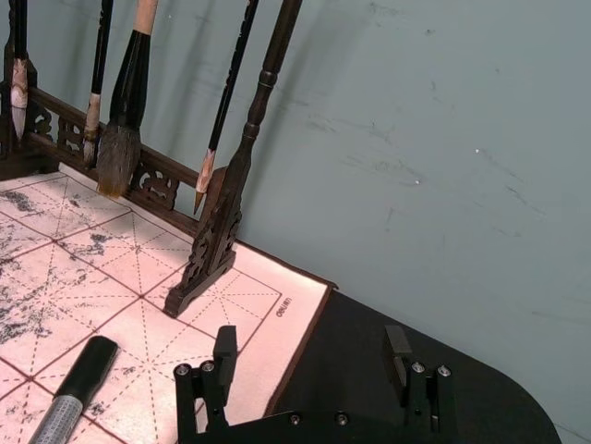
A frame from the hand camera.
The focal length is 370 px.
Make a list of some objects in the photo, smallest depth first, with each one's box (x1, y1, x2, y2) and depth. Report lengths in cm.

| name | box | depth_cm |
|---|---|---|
| calligraphy brush | [97, 0, 158, 198] | 30.0 |
| calligraphy brush | [83, 0, 114, 167] | 31.9 |
| white calligraphy practice mat | [0, 166, 330, 444] | 32.2 |
| calligraphy brush | [10, 0, 28, 141] | 33.4 |
| wooden brush stand | [0, 0, 302, 317] | 43.8 |

